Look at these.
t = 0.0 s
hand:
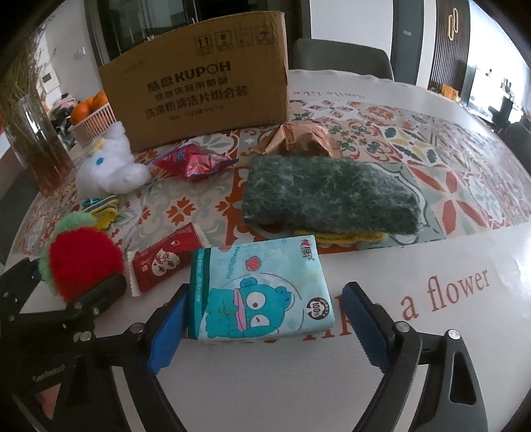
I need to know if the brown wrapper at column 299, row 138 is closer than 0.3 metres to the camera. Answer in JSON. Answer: {"answer": true}
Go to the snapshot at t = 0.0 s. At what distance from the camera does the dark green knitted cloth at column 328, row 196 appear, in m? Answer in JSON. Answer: {"answer_m": 0.132}
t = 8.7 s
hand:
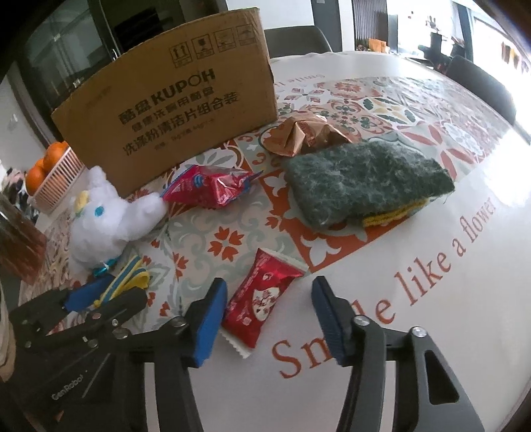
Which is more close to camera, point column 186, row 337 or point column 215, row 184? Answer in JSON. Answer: {"answer": "point column 186, row 337"}
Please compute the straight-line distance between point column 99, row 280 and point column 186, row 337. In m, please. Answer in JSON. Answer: {"answer_m": 0.132}
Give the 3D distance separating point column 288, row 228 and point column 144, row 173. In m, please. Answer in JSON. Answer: {"answer_m": 0.181}
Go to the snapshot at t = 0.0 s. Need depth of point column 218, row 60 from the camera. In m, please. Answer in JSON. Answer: {"answer_m": 0.160}
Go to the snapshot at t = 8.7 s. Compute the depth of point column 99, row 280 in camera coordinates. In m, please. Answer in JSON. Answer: {"answer_m": 0.131}
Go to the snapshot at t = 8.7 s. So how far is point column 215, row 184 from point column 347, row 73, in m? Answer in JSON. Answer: {"answer_m": 0.423}
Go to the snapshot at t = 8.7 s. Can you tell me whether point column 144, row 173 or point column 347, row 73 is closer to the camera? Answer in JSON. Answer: {"answer": "point column 144, row 173"}
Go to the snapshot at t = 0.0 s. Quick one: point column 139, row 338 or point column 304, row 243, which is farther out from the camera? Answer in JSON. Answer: {"answer": "point column 304, row 243"}
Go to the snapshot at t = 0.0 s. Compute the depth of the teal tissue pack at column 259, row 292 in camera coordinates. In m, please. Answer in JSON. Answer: {"answer_m": 0.095}
